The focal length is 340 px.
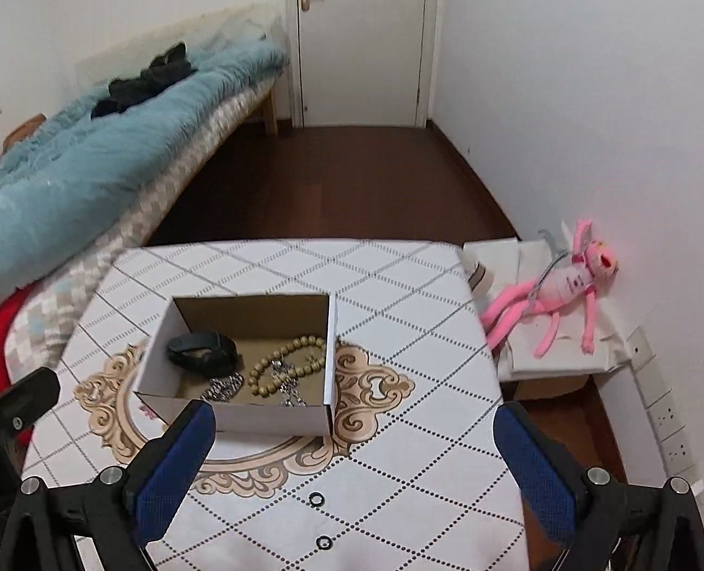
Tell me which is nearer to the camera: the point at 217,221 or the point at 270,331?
the point at 270,331

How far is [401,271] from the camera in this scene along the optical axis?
1.481ft

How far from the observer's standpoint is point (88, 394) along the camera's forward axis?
0.30 meters

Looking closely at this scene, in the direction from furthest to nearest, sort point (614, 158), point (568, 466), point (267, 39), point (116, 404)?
point (267, 39) > point (614, 158) > point (116, 404) > point (568, 466)

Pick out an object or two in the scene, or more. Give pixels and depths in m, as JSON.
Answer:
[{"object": "pink plush toy", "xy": [558, 286], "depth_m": 0.698}]

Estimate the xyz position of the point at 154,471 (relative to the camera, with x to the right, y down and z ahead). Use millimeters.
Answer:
(-49, 45, 64)

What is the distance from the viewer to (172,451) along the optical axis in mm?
73

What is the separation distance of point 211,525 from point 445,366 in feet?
0.94

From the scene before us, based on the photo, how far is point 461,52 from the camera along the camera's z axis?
55.28 inches

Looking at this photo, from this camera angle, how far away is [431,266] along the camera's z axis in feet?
1.51

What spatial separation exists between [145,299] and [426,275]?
1.300 feet

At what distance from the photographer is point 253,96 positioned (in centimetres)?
134.8

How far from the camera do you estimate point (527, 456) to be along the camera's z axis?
77 mm

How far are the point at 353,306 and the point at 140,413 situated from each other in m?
0.28

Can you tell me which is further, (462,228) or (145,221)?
(462,228)

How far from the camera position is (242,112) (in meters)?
1.23

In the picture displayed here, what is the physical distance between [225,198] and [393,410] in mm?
1408

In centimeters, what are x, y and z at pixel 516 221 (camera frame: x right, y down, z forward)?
(61.6, -25.0, 114.7)
